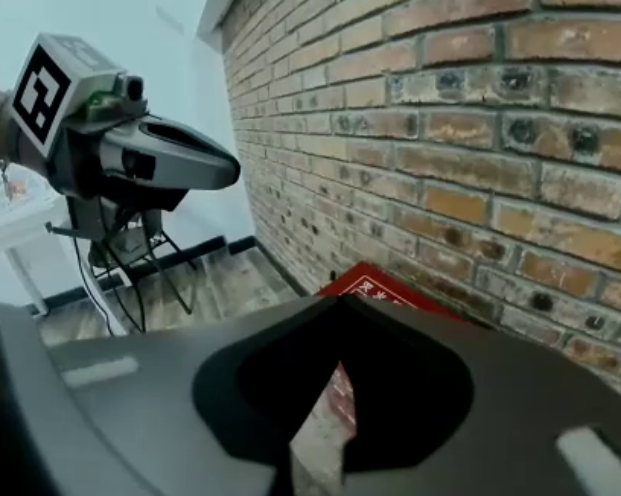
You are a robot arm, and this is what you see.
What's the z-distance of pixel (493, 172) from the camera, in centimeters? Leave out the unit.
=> 24.0
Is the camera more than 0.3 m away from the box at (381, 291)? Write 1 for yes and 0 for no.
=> 1
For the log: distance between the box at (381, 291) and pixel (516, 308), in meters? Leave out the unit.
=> 0.247
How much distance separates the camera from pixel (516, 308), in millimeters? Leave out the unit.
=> 291
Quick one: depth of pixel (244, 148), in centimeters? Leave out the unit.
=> 118.3
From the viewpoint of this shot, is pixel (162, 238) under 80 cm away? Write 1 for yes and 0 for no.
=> 0
